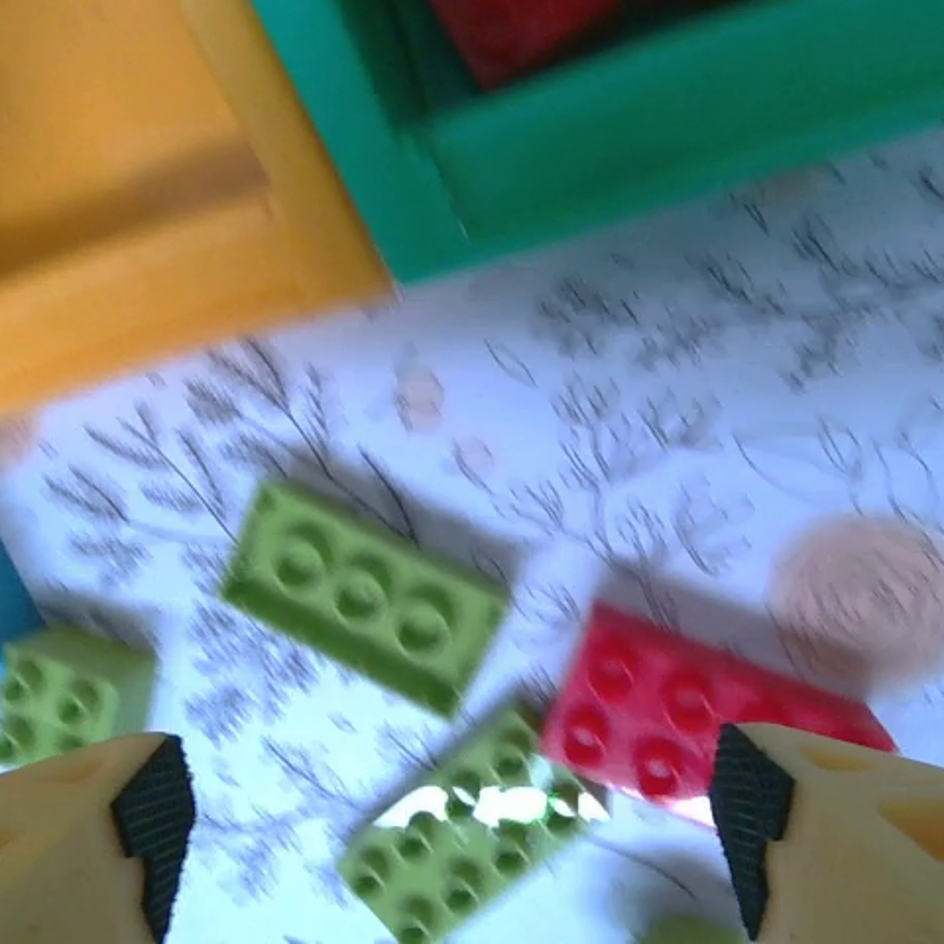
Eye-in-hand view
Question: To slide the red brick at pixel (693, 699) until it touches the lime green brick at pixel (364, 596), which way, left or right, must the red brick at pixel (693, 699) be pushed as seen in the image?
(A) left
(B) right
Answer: (A)

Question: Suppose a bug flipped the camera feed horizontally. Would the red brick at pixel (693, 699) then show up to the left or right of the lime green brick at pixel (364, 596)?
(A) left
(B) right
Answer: (A)

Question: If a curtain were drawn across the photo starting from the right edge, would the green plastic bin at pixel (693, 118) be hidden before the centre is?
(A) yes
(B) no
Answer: (A)

